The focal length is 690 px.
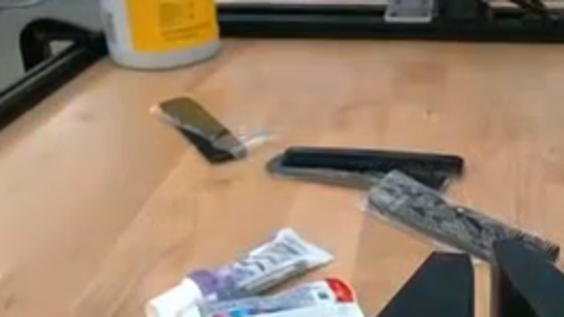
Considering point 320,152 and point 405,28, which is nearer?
point 320,152

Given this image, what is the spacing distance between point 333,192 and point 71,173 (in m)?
0.188

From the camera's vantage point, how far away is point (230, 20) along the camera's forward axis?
2.540ft

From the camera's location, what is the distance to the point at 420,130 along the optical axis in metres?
0.528

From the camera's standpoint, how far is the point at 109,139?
0.559 metres

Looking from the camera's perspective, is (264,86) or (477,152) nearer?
(477,152)

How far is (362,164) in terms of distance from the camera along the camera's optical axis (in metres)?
0.477

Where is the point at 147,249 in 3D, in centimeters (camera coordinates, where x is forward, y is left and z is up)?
(42.0, 7.5, -5.3)

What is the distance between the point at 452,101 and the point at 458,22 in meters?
0.174

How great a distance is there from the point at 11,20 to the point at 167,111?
378.6 centimetres

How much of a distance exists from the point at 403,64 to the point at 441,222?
0.281m

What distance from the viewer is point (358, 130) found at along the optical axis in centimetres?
53.7

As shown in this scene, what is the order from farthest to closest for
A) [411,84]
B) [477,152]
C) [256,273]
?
[411,84]
[477,152]
[256,273]

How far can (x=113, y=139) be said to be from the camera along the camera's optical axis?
55.8cm

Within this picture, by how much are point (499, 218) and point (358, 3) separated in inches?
17.56

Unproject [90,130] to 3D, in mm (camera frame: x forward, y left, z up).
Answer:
(579, 146, 22)

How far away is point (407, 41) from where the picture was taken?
722 mm

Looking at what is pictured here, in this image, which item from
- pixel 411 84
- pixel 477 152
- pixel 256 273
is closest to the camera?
pixel 256 273

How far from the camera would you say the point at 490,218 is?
41.1 cm

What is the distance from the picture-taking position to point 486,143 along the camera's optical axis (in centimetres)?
49.9

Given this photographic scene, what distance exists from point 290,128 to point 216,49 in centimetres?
20.4

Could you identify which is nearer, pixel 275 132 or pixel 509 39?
pixel 275 132

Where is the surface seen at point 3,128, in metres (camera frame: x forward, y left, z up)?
(0.598, 0.217, 0.024)
